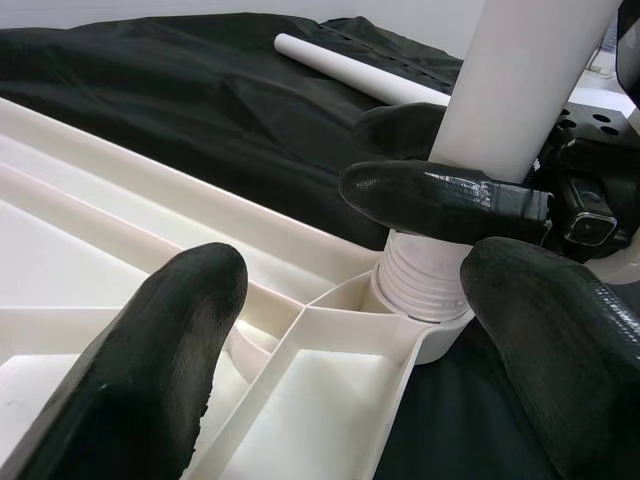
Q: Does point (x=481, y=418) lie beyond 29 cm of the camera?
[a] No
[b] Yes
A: a
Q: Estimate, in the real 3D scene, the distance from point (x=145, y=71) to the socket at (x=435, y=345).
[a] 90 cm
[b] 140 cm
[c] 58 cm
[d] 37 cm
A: d
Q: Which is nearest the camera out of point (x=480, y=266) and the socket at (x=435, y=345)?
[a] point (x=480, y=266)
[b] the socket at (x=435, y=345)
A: a
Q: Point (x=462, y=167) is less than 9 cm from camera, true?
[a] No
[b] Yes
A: a
